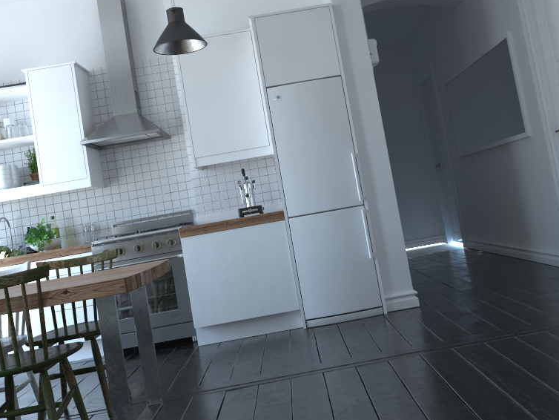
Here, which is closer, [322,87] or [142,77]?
[322,87]

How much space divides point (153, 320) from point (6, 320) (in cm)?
117

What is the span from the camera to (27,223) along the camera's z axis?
5737mm

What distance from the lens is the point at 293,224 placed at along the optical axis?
16.0 feet

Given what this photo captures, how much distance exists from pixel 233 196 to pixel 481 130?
9.78ft

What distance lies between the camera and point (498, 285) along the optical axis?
5206mm

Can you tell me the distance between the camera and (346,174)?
4854 mm

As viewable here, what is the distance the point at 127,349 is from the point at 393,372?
2.74 meters

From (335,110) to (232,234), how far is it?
121cm

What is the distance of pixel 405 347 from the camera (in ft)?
12.3

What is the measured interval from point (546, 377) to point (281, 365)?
1567 mm

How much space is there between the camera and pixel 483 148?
692cm

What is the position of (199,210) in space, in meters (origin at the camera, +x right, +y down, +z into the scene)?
(-0.67, 0.00, 5.58)

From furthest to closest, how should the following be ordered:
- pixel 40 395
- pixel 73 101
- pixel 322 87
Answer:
1. pixel 73 101
2. pixel 322 87
3. pixel 40 395

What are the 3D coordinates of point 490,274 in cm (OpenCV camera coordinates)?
(189, 57, 585)

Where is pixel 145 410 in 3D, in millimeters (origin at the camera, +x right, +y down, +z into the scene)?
(-665, 993, 3392)

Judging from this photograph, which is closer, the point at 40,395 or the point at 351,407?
the point at 351,407

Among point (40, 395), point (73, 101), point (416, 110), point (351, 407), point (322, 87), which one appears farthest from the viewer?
point (416, 110)

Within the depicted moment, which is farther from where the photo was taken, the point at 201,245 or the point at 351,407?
the point at 201,245

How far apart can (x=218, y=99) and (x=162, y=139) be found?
778 mm

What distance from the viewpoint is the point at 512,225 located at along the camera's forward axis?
6574 millimetres

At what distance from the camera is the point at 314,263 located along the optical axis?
4.85 m

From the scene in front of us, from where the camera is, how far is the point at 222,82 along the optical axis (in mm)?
5196
